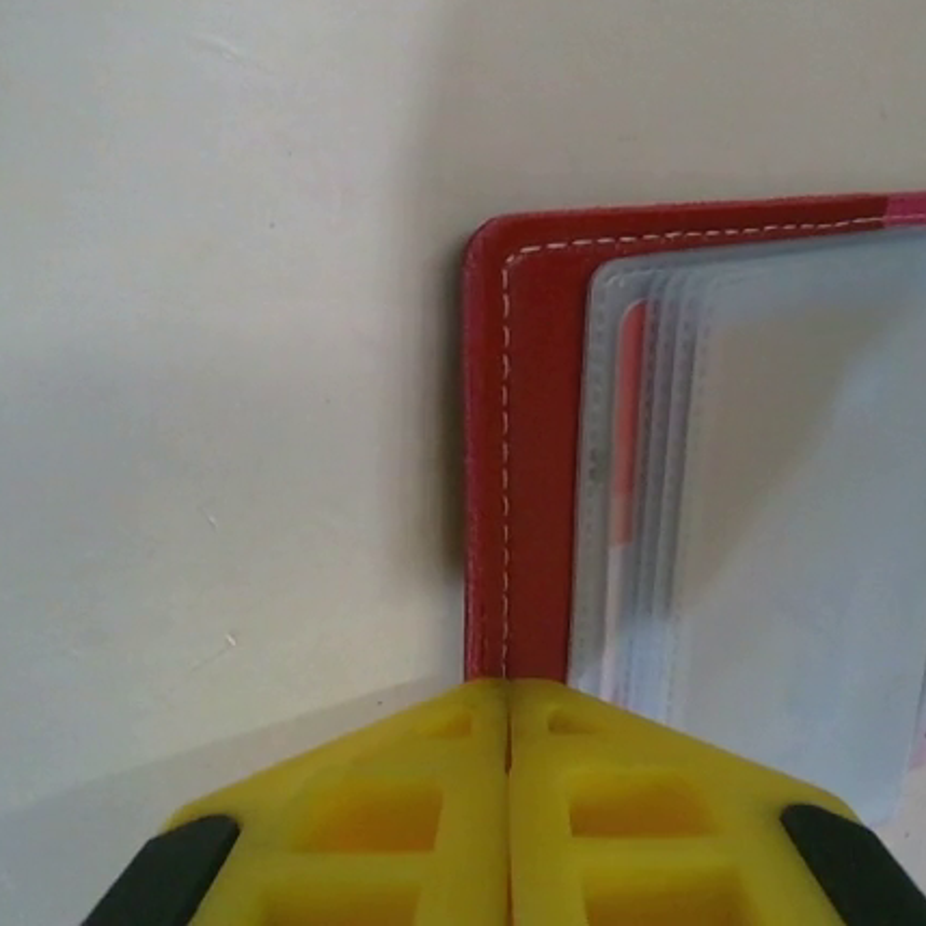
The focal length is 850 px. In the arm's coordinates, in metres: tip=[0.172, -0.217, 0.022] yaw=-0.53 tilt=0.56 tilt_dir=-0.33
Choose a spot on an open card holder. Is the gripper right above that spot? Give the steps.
Open card holder: pixel (527, 495)
Where the gripper would land: (477, 687)
Gap right in the picture ≈ 0.001 m
Gap up in the picture ≈ 0.027 m
Picture right, in the arm's axes = (cos(yaw), sin(yaw)) = (cos(-0.53), sin(-0.53)) = (0.863, -0.506)
Picture up, in the arm's axes = (-sin(yaw), cos(yaw)) = (0.506, 0.863)
Move = gap right * picture right + gap up * picture up = 0.001 * (0.863, -0.506) + 0.027 * (0.506, 0.863) = (0.015, 0.023) m
Goal = tip + move = (0.172, -0.217) + (0.015, 0.023) = (0.187, -0.194) m
Distance to move = sqrt(0.015^2 + 0.023^2) = 0.027 m
Lined up (within 0.02 m)? 0.027 >= 0.02, so no
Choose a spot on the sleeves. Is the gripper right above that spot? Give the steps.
Sleeves: pixel (840, 516)
Where the gripper would land: (477, 687)
Gap right in the picture ≈ 0.045 m
Gap up in the picture ≈ 0.015 m
Picture right, in the arm's axes = (cos(yaw), sin(yaw)) = (cos(-0.53), sin(-0.53)) = (0.863, -0.506)
Picture up, in the arm's axes = (-sin(yaw), cos(yaw)) = (0.506, 0.863)
Move = gap right * picture right + gap up * picture up = 0.045 * (0.863, -0.506) + 0.015 * (0.506, 0.863) = (0.046, -0.010) m
Goal = tip + move = (0.172, -0.217) + (0.046, -0.010) = (0.218, -0.227) m
Distance to move = sqrt(0.046^2 + (-0.010)^2) = 0.047 m
Lined up (within 0.02 m)? 0.047 >= 0.02, so no
